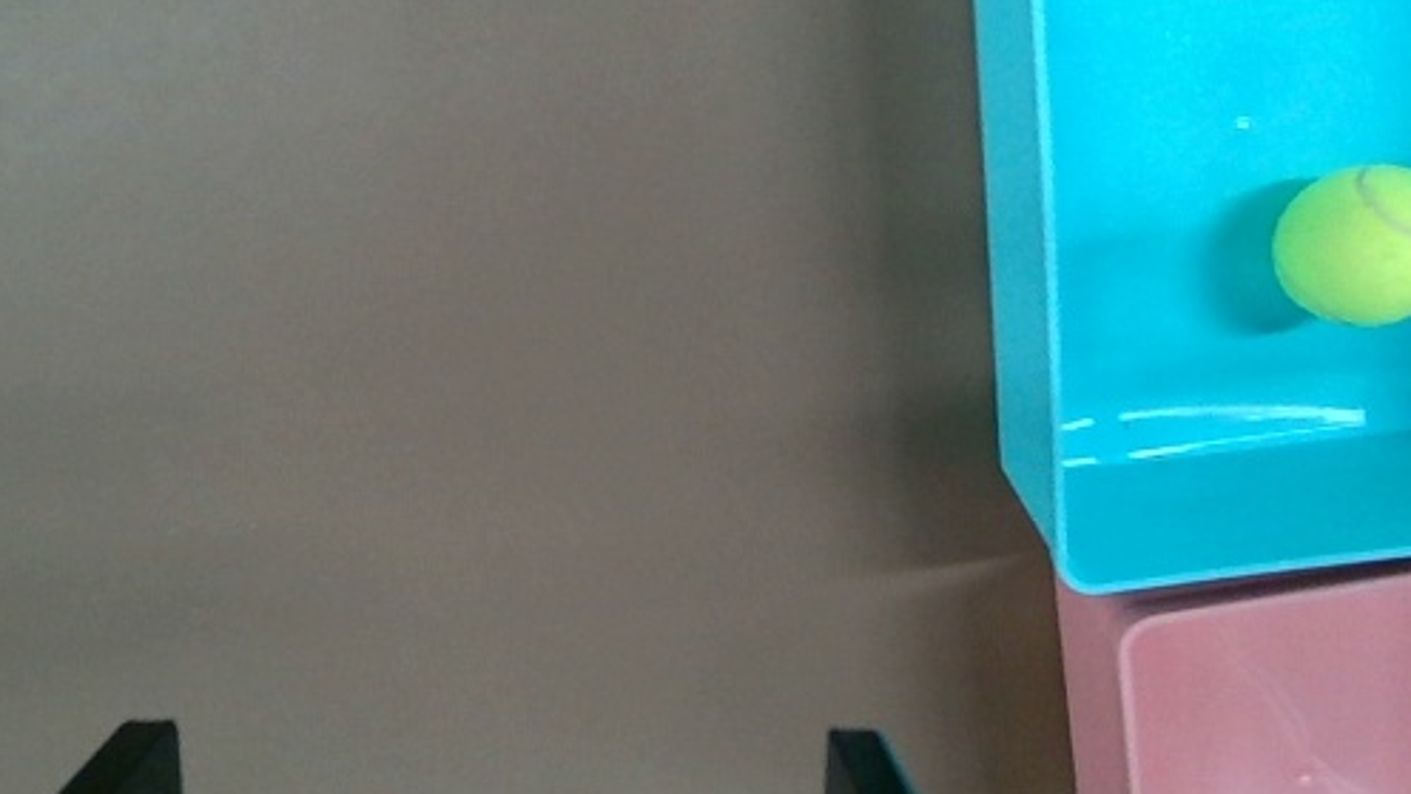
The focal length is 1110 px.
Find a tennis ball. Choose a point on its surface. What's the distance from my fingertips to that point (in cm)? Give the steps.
Where the fingertips would meet: at (512, 755), depth ~ 16.4 cm
Tennis ball: at (1369, 243), depth ~ 44.1 cm
Forward = object depth - fingertip depth = 44.1 - 16.4 = 27.7 cm
Right of the fingertips ~ 32.8 cm
Down from the fingertips ~ -10.5 cm
Total distance = sqrt(forward**2 + right**2 + down**2) = sqrt(27.7**2 + 32.8**2 + (-10.5)**2) = 44.2 cm
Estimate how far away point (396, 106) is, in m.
0.479
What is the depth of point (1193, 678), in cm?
53.7
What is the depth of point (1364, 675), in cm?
53.4
